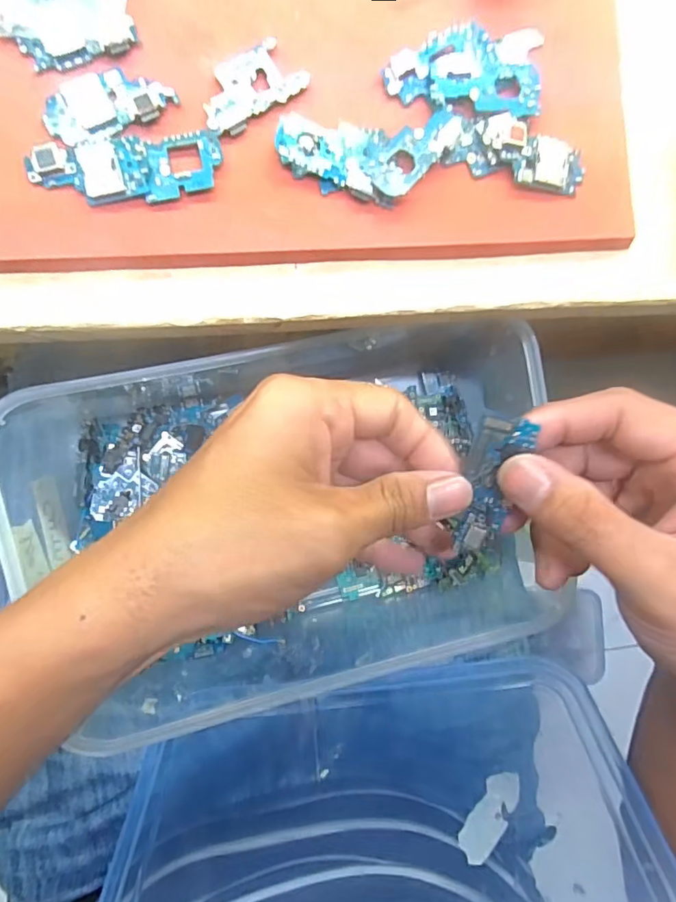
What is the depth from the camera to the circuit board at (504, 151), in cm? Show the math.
Edge pixels: (445, 149), (583, 179)
Actual size across the view ≈ 5.3 cm
Size in the image = √((583 − 445)² + (179 − 149)²) = 141 px
Focal length ≈ 520 px
Distance = focal length × actual size / size in the image = 520 × 5.3 / 141 = 19.5 cm
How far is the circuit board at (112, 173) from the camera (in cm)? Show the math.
Edge pixels: (26, 176), (222, 163)
Actual size across the view ≈ 6.7 cm
Size in the image = √((222 − 26)² + (176 − 163)²) = 196 px
Distance = focal length × actual size / size in the image = 520 × 6.7 / 196 = 17.8 cm
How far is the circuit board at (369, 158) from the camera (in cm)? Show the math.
Edge pixels: (275, 147), (457, 143)
Actual size across the view ≈ 6.6 cm
Size in the image = √((457 − 275)² + (147 − 143)²) = 182 px
Distance = focal length × actual size / size in the image = 520 × 6.6 / 182 = 18.9 cm
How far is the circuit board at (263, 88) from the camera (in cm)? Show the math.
Edge pixels: (211, 130), (305, 71)
Actual size across the view ≈ 3.9 cm
Size in the image = √((305 − 211)² + (130 − 71)²) = 111 px
Distance = focal length × actual size / size in the image = 520 × 3.9 / 111 = 18.3 cm
